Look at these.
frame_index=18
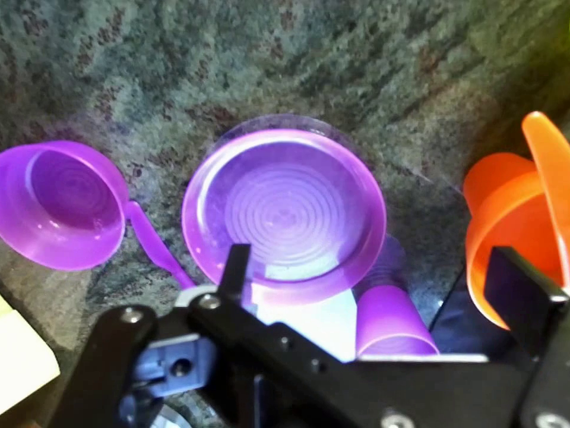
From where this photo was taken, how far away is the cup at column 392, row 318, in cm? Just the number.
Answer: 38.8
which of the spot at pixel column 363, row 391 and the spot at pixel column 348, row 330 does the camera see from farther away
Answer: spot at pixel column 348, row 330
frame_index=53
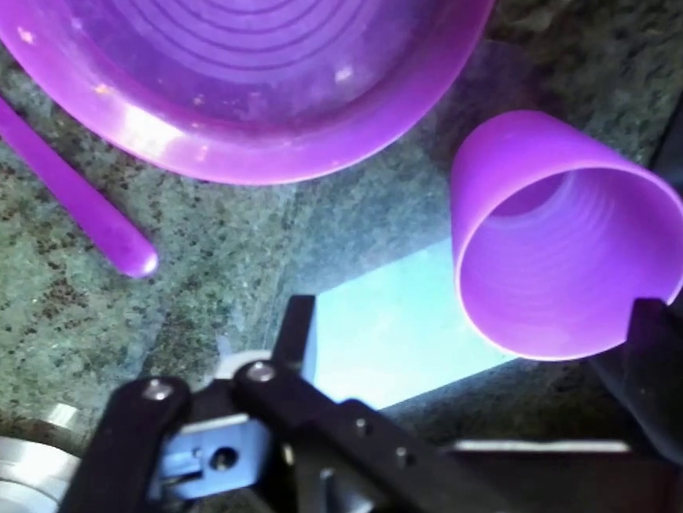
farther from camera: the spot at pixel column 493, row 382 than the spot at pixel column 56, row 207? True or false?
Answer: true
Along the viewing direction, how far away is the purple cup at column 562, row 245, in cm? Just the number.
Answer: 24.7
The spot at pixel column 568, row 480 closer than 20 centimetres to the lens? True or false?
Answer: true
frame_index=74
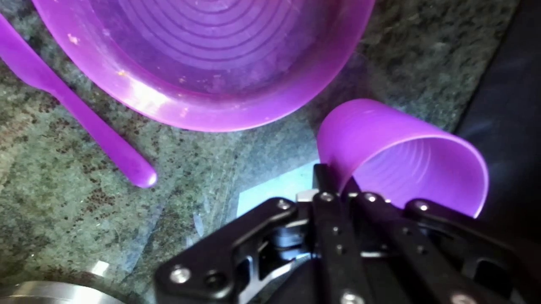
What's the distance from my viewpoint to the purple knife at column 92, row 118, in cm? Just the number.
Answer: 22.0
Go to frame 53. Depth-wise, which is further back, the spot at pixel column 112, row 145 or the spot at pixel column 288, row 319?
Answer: spot at pixel column 112, row 145
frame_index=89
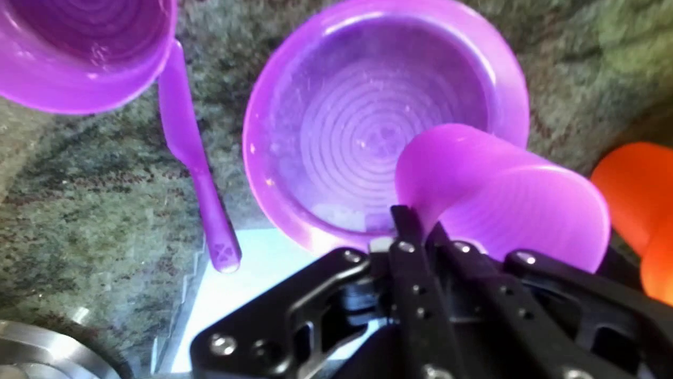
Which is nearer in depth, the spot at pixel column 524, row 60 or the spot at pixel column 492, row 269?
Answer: spot at pixel column 492, row 269
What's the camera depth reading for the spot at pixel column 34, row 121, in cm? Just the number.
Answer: 24.9
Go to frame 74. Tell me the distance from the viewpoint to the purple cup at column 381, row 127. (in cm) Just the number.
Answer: 15.6
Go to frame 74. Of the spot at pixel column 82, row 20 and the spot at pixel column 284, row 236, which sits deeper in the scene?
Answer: spot at pixel column 82, row 20
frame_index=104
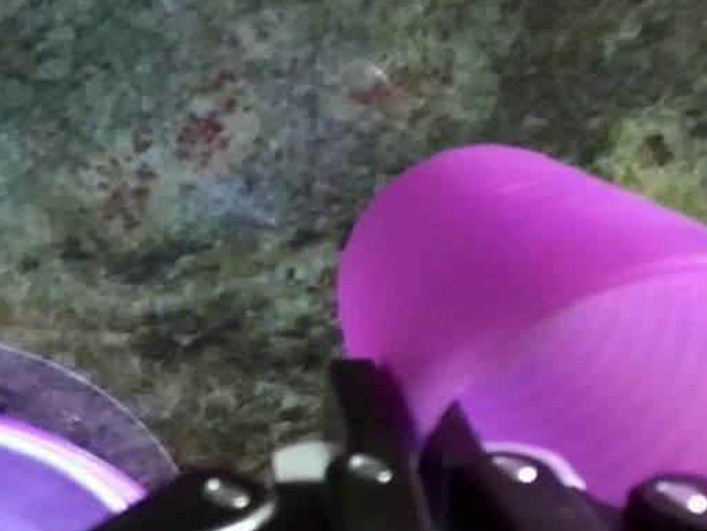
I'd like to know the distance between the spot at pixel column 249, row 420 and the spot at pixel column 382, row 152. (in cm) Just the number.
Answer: 8.3
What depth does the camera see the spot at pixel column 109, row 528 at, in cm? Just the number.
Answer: 10.9
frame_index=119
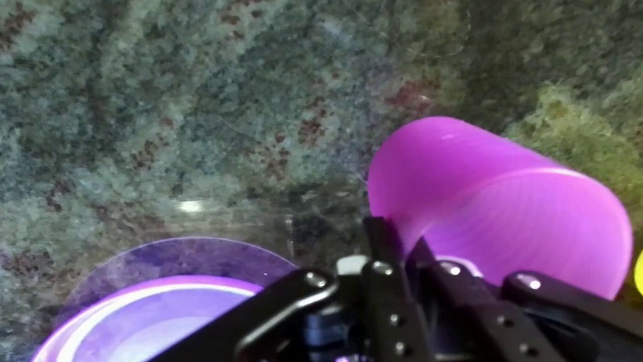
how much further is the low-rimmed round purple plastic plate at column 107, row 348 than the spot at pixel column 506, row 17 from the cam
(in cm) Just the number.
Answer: 3.6
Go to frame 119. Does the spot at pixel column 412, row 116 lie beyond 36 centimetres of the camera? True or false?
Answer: false
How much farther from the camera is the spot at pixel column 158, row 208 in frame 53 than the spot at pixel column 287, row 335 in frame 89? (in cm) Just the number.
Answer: 18.3
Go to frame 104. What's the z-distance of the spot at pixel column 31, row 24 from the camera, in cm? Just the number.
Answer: 22.9
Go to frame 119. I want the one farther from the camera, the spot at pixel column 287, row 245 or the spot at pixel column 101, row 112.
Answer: spot at pixel column 287, row 245
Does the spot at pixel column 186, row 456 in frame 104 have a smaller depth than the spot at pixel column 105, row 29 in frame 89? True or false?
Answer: false
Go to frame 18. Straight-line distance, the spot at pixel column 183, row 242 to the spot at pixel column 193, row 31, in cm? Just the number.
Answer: 19.8
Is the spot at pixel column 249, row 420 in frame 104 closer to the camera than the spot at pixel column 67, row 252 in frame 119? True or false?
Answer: false
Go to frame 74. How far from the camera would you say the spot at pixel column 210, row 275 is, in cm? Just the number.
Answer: 8.5
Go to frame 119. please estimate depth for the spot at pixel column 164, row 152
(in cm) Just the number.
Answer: 22.3
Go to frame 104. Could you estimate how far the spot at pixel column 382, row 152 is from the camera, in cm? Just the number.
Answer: 26.8
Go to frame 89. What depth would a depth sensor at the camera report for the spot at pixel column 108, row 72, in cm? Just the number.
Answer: 23.2
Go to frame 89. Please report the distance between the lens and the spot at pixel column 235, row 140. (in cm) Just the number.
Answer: 26.5
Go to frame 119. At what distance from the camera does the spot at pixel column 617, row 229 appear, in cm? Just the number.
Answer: 15.8
